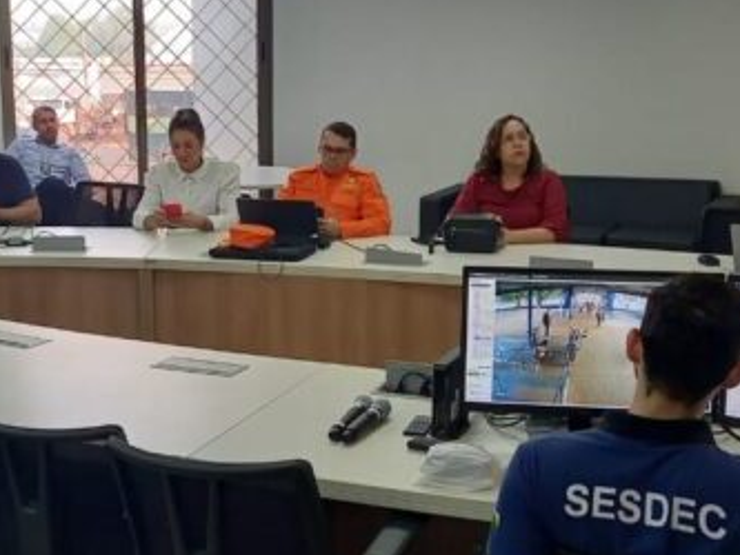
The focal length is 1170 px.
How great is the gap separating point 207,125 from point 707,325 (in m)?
6.65

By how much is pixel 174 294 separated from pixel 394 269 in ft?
2.97

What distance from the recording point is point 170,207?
16.6 feet

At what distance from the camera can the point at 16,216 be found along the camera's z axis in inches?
210

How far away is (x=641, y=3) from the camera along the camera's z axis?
7.28 meters

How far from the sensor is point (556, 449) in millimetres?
1746

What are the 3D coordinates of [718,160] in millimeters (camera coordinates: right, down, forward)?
(2067, -704, 7275)

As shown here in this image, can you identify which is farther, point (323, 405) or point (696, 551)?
point (323, 405)

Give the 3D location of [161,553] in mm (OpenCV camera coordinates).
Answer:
(-399, 528, 2214)

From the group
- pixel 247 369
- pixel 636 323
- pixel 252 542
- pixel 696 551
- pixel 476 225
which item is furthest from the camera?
pixel 476 225

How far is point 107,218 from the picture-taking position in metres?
5.68

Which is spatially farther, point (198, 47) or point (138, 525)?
point (198, 47)

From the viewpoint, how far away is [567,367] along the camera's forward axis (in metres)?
2.54

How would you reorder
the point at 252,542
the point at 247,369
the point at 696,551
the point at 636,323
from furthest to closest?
the point at 247,369 → the point at 636,323 → the point at 252,542 → the point at 696,551

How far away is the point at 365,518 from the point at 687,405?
4.12 feet

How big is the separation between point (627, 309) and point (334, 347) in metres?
2.05

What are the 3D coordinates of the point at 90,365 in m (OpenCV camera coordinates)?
(-0.75, 0.24, 3.08)

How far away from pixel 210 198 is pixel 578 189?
9.86ft

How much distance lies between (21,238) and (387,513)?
2.87 metres

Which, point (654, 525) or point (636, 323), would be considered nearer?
point (654, 525)

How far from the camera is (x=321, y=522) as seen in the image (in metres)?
2.05

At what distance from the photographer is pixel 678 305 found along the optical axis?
175 centimetres

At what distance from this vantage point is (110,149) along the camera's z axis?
7795 millimetres
